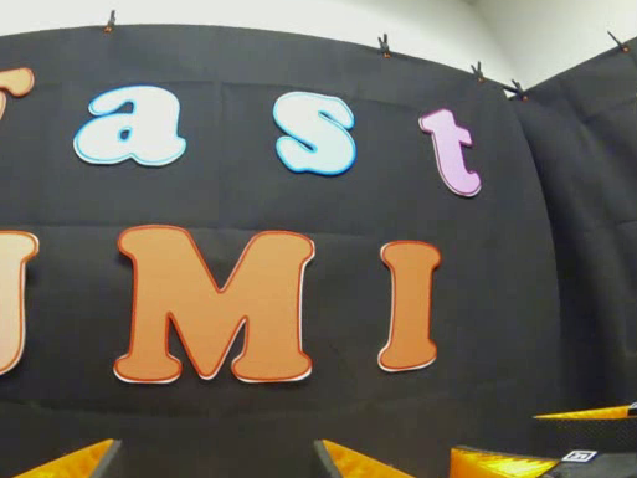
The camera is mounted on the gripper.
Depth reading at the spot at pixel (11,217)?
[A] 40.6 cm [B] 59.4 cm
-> B
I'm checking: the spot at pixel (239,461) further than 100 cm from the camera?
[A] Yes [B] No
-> B
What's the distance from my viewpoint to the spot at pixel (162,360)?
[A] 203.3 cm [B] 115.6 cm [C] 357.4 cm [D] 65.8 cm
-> D
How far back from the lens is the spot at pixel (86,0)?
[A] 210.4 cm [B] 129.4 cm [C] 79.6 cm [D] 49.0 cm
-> C
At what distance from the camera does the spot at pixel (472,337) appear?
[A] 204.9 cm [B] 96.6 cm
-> B
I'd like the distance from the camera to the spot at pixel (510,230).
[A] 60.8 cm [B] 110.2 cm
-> B
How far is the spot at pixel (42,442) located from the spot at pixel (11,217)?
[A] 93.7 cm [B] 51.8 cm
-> B
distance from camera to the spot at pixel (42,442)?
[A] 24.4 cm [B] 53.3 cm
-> B
